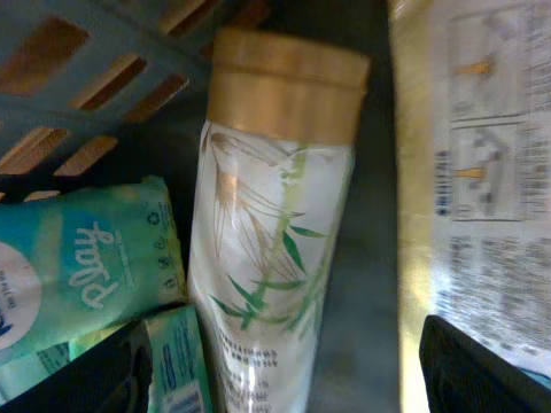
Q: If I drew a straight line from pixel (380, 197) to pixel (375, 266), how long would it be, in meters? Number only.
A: 0.027
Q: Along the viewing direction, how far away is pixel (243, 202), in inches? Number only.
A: 4.3
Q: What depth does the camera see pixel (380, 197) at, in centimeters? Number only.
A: 13.8
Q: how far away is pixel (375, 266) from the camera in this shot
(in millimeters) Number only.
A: 144
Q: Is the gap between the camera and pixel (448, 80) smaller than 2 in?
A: No.
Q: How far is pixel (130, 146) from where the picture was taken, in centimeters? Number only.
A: 15.1
